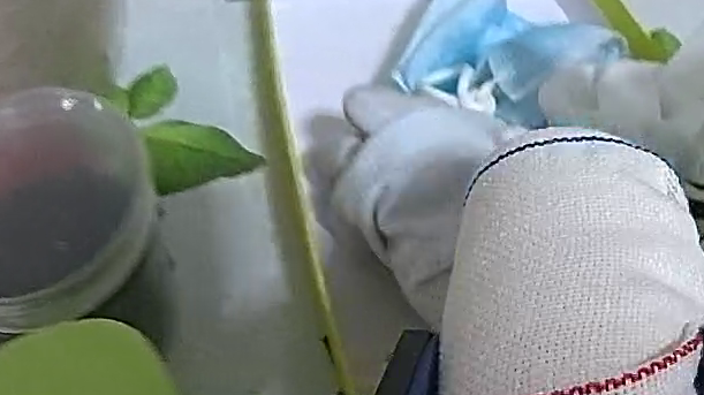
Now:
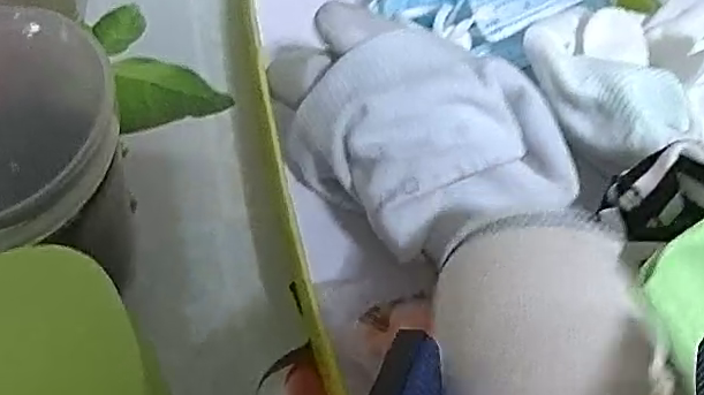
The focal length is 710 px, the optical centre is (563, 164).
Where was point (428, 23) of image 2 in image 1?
[451, 88]
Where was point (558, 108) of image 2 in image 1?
hidden
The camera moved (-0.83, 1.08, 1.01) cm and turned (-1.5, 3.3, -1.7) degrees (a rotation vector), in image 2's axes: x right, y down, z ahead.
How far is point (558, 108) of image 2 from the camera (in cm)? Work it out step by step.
Same point in image 1: hidden, so can't triangulate
Depth by eye: about 21.8 cm
